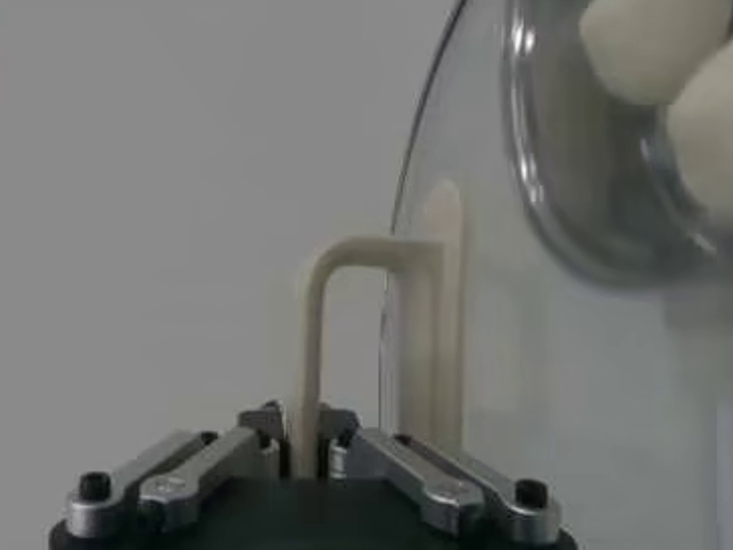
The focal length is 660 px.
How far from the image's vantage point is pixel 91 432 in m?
0.457

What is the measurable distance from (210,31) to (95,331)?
240 millimetres

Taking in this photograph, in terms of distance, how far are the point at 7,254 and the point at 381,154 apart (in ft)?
0.949

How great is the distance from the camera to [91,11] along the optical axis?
467 millimetres

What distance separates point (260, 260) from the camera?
1.590 ft

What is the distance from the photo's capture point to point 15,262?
1.497ft

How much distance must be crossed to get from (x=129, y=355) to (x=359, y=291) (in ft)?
0.575

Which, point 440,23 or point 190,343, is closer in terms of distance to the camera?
point 190,343

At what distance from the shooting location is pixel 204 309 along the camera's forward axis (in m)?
0.476

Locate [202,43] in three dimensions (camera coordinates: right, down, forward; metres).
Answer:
(-0.124, -0.175, 0.482)

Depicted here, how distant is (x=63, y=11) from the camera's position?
1.526 feet

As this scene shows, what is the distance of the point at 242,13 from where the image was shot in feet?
1.599

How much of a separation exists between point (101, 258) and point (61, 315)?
51mm

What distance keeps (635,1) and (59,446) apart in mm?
441

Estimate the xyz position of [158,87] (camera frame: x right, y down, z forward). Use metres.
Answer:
(-0.157, -0.141, 0.477)

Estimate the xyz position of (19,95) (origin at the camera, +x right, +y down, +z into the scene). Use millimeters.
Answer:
(-260, -135, 460)

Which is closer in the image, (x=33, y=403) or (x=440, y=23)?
(x=33, y=403)

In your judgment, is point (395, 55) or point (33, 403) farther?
point (395, 55)

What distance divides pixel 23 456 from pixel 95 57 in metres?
0.298

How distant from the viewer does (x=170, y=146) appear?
0.479 metres

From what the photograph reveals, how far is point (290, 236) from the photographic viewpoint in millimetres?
489
